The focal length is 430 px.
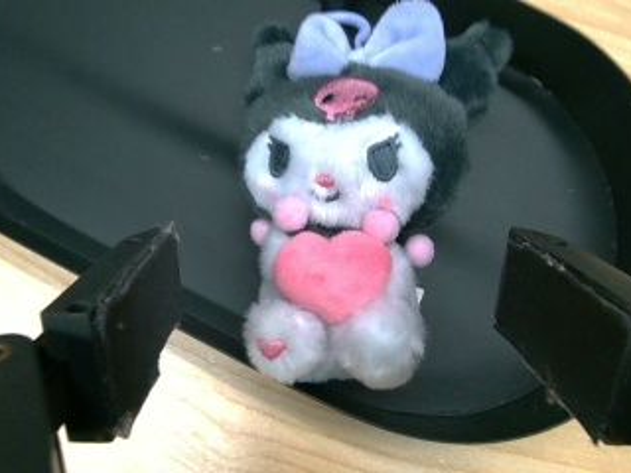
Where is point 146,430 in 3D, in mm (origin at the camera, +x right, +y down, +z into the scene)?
(-61, 70, 152)

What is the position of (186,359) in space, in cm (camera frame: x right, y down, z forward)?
(-4.8, 4.6, 15.8)

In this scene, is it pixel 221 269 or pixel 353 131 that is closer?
pixel 353 131

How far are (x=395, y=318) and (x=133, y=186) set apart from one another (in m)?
0.116

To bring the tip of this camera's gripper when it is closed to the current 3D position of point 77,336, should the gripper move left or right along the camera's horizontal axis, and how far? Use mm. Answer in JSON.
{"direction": "left", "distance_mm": 41}

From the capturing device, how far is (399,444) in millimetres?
155

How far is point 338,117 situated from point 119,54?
0.112m

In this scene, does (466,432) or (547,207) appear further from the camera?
(547,207)

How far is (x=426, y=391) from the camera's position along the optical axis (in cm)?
15.7

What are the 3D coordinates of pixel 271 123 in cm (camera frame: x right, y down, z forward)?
(-1.4, -3.4, 13.0)

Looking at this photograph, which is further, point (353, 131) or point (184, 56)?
point (184, 56)

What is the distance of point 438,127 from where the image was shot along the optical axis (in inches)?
4.73

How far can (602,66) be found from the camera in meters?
0.155

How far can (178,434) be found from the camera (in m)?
0.153

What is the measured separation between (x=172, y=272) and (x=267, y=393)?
8.3cm

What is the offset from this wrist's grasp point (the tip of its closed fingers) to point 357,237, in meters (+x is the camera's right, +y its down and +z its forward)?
(0.006, -0.006, 0.004)

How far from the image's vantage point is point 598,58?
0.507 feet

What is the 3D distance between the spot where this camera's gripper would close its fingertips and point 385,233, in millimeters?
16

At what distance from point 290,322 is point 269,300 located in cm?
1.1

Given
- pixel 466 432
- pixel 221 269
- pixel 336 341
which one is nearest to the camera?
pixel 336 341

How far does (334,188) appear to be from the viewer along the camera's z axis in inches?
4.80

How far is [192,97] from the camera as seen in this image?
17.4cm

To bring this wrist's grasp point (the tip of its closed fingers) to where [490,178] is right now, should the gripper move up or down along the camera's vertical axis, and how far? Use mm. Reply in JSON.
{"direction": "up", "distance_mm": 30}

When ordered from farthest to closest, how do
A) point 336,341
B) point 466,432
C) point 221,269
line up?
point 221,269 → point 466,432 → point 336,341

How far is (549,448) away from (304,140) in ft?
0.460

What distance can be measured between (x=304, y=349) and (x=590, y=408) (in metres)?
0.063

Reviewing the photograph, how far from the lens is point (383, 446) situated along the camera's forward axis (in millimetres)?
155
